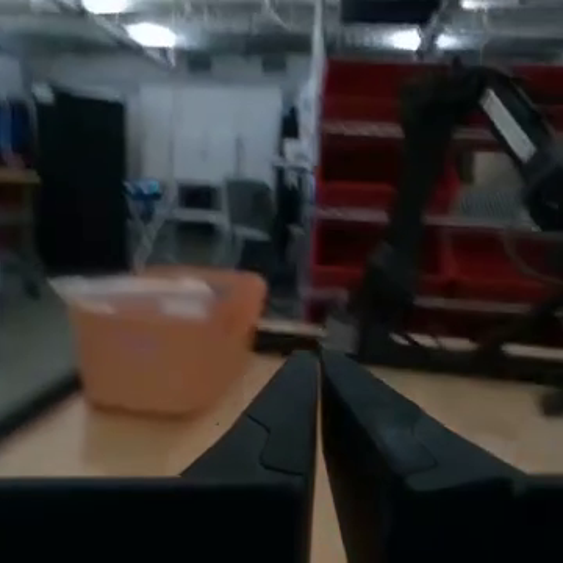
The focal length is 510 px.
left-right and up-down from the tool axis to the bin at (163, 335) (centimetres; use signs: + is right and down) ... -12.5, 17.4
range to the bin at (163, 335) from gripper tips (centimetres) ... 43.8
